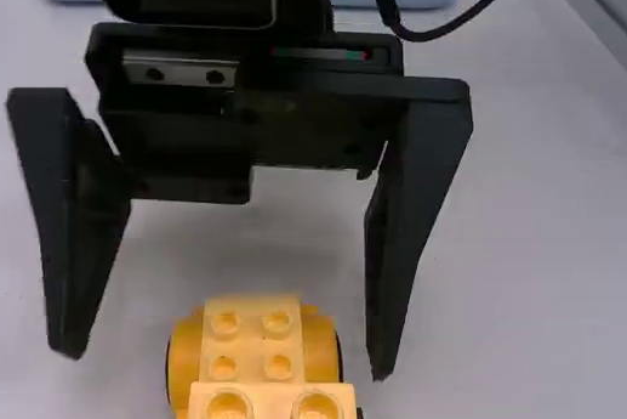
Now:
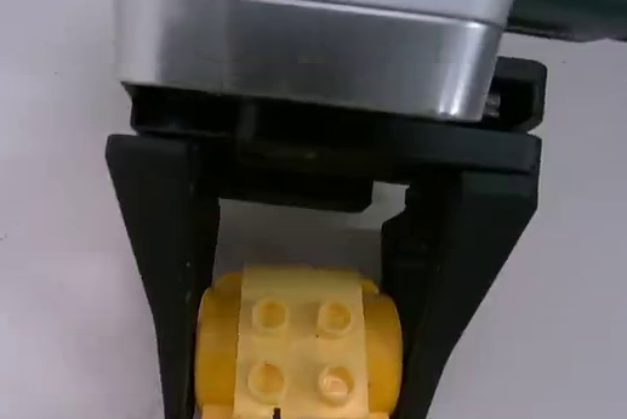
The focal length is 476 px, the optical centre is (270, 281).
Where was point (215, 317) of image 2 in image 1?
[186, 337]
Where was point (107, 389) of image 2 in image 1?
[101, 414]
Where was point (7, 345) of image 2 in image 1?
[19, 383]
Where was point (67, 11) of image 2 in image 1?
hidden
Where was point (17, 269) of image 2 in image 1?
[31, 323]
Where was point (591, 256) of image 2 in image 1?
[511, 291]
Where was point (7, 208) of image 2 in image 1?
[25, 277]
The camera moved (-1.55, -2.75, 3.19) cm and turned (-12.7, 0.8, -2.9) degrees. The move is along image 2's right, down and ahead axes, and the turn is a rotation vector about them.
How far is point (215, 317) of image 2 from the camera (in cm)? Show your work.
Same point in image 1: (186, 337)
Lens distortion: small
With the camera's turn undone = (186, 337) rotated by (12.7, -0.8, 2.9) degrees = (179, 227)
Shift in y = 227 − 317 = -90 px
Pixels from centre = 227 − 281 = -54 px
Depth = (focal length × move down − pixels from centre × move ahead) / shift = (476 × (-2.75) − (-54) × 3.19) / (-90) = (-1309 − (-172.26)) / (-90) = -1136.74 / (-90) = 12.6 cm
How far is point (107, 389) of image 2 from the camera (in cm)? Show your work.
Same point in image 1: (101, 414)
Lens distortion: small
With the camera's turn undone = (101, 414) rotated by (12.7, -0.8, 2.9) degrees = (96, 297)
Shift in y = 297 − 389 = -92 px
Pixels from centre = 297 − 281 = 16 px
Depth = (focal length × move down − pixels from centre × move ahead) / shift = (476 × (-2.75) − 16 × 3.19) / (-92) = (-1309 − 51.04) / (-92) = -1360.04 / (-92) = 14.8 cm
